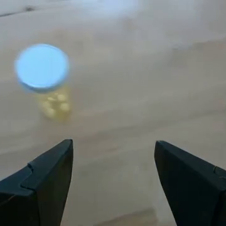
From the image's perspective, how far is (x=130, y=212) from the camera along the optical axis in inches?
5.58

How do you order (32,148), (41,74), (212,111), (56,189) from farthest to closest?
(212,111)
(32,148)
(41,74)
(56,189)

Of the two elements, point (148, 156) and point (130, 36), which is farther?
point (130, 36)

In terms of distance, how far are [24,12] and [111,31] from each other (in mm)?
83

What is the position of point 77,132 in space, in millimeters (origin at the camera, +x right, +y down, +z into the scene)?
(-28, 15, 155)

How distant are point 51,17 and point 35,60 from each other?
4.27 inches

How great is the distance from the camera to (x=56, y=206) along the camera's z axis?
2.97 inches

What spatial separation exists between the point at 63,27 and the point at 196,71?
127 mm

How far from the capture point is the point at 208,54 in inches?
7.74

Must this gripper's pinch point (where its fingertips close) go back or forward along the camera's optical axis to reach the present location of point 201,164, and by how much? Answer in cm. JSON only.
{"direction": "back", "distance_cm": 3.0}

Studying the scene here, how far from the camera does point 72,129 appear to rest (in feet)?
0.508

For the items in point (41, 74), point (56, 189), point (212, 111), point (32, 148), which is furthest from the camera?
point (212, 111)

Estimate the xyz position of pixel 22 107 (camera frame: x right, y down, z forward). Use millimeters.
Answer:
(-71, -4, 155)

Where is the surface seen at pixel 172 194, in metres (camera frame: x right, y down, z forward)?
(0.026, 0.035, 0.089)

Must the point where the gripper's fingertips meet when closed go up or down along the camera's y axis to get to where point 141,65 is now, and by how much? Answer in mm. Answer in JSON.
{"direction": "up", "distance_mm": 62}

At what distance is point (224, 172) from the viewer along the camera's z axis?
7.4cm

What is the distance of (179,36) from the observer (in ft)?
0.653

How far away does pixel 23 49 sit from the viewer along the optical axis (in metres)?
0.171

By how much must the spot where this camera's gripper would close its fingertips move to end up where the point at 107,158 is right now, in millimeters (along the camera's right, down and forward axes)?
(-7, 14, 42)

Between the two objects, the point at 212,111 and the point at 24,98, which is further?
the point at 212,111

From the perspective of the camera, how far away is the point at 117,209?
0.464 ft

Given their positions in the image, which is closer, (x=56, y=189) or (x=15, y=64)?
(x=56, y=189)

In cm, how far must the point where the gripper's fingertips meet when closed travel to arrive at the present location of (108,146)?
4.6

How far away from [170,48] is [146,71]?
36 millimetres

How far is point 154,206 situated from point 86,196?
0.161ft

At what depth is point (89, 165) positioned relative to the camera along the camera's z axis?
148 mm
